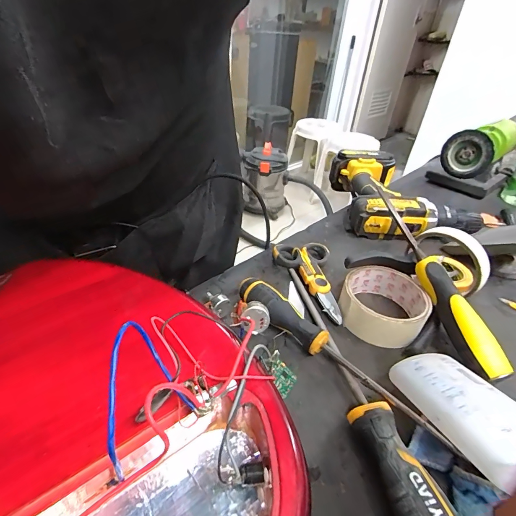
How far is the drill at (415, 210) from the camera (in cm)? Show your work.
Opposite edges: (347, 217), (482, 217)
Actual span ≈ 22.6 cm
Span in the image = 482 - 347 = 135 px
Focal length ≈ 320 px
Depth = focal length × actual span / span in the image = 320 × 22.6 / 135 = 53.6 cm
